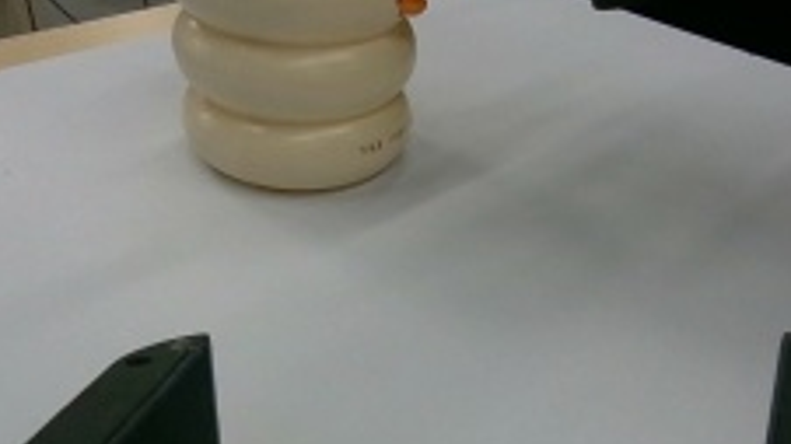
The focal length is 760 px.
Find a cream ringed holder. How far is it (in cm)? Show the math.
Pixel: (295, 85)
Opposite edges: (173, 48), (414, 48)
Span in pixels = 414 - 173 = 241 px
True span ≈ 9.8 cm
Depth = focal length · true span / span in pixels = 760 · 9.8 / 241 = 30.9 cm
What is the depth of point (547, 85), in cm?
44.8
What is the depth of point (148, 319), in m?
0.261
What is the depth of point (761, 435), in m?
0.249
